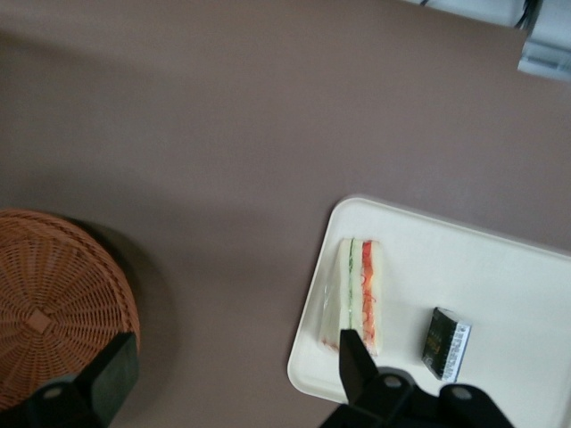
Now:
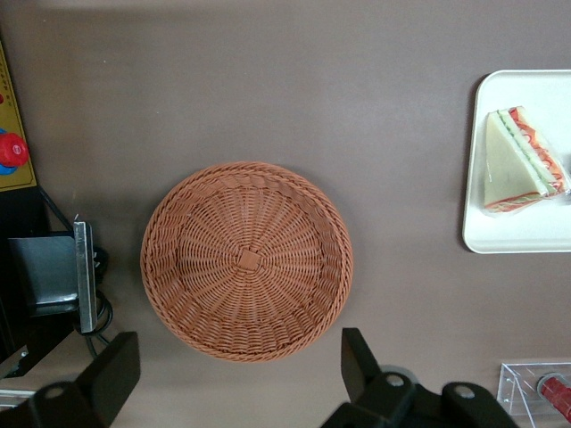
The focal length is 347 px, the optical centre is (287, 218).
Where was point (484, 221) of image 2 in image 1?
[317, 355]
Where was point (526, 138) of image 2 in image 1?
[361, 279]
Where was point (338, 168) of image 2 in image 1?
[168, 249]
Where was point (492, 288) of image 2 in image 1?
out of view
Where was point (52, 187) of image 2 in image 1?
out of view
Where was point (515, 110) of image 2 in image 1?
[369, 243]
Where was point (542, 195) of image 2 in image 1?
hidden
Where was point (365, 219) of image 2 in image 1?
[185, 314]
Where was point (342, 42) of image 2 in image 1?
[203, 122]
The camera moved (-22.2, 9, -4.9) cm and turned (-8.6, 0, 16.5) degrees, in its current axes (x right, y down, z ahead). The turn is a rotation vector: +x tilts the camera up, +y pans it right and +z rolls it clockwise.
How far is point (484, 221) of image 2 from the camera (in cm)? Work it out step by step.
In image 1: (317, 355)
Lens distortion: small
Corrected for the turn = (317, 355) rotated by (8.6, 0, -16.5) degrees = (344, 285)
Disparity in x = 344 - 484 = -140 px
Pixels from centre = 344 - 287 = 57 px
Depth = (focal length * move right - pixels from centre * move ahead) / disparity = (347 * (-22.2) - 57 * (-4.9)) / (-140) = (-7703.4 - (-279.3)) / (-140) = -7424.1 / (-140) = 53.0 cm
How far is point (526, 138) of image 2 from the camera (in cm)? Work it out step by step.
In image 1: (361, 279)
Lens distortion: small
Corrected for the turn = (361, 279) rotated by (8.6, 0, -16.5) degrees = (367, 204)
Disparity in x = 367 - 526 = -159 px
Pixels from centre = 367 - 287 = 80 px
Depth = (focal length * move right - pixels from centre * move ahead) / disparity = (347 * (-22.2) - 80 * (-4.9)) / (-159) = (-7703.4 - (-392)) / (-159) = -7311.4 / (-159) = 46.0 cm
